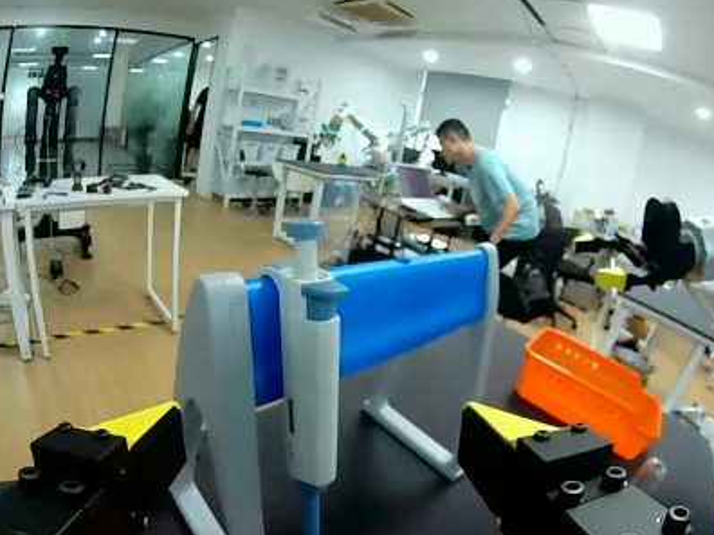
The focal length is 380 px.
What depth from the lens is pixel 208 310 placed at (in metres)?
0.163

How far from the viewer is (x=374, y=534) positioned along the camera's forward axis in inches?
12.60

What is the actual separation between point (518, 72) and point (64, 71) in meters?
5.130

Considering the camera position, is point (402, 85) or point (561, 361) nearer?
point (561, 361)

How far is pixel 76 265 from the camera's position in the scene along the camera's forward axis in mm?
2152

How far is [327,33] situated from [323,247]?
3.210 m

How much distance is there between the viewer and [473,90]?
5.370m

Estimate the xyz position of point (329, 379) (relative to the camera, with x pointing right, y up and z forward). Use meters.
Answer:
(-0.013, -0.055, 0.183)

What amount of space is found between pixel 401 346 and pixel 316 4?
456.3cm

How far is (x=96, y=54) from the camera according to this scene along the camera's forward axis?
3708 mm

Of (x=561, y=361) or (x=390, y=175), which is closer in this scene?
(x=561, y=361)

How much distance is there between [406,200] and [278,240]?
1.607 metres

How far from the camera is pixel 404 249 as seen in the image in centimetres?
299.1

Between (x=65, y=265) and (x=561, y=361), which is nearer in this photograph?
(x=561, y=361)

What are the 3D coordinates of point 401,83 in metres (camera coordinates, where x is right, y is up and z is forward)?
(0.776, 3.007, 5.763)

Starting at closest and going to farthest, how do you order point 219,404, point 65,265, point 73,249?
point 219,404 → point 65,265 → point 73,249

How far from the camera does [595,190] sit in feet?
14.176

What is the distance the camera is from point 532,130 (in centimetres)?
486.5

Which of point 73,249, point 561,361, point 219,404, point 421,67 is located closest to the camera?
point 219,404

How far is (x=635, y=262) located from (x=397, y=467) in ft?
1.437

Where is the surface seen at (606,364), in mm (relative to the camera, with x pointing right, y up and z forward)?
(478, -181, 599)

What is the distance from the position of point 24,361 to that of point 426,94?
637.8 cm

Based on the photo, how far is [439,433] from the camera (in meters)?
0.487
